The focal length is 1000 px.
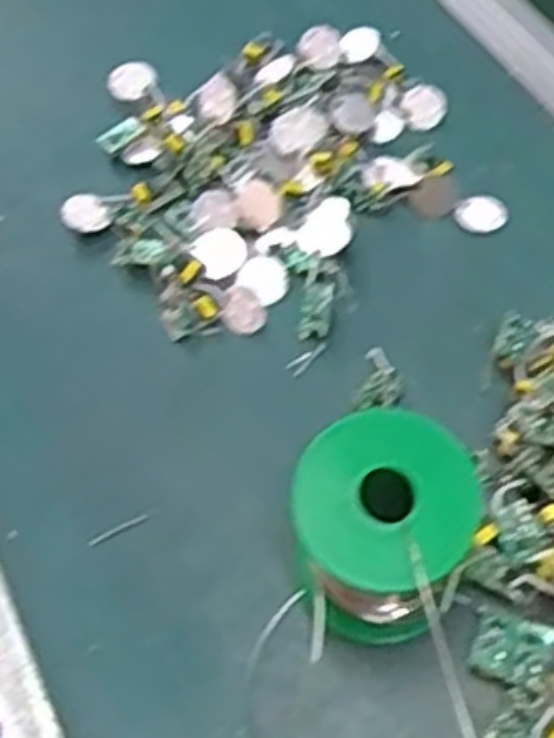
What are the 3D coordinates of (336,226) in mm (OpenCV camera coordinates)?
(31, -74, 512)

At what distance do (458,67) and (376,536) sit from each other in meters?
0.332

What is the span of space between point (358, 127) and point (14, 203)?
0.640ft

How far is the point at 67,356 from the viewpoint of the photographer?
0.505m

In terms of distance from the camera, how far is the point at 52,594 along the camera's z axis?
1.463 feet

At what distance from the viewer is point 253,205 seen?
51.8cm

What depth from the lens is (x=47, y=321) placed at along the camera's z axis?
1.680ft

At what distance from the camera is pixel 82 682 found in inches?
16.81

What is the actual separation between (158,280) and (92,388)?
0.207ft

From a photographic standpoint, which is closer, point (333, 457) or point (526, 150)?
point (333, 457)

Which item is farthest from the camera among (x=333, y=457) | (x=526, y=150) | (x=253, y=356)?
(x=526, y=150)

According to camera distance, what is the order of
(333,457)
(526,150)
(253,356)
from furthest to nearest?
(526,150)
(253,356)
(333,457)

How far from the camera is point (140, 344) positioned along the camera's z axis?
19.83 inches

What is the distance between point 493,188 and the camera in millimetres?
536

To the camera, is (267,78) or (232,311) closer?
(232,311)

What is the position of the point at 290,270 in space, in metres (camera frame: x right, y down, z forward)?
(0.007, -0.051, 0.513)

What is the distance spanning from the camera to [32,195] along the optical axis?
0.556 meters

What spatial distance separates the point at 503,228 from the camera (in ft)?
1.725

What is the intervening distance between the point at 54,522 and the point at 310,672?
0.423 ft

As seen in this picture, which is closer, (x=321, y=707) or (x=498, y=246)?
(x=321, y=707)

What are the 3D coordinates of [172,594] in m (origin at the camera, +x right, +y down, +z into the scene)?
(-0.042, 0.091, 0.442)

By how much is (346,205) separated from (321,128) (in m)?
0.051

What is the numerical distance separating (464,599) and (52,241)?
0.912 ft
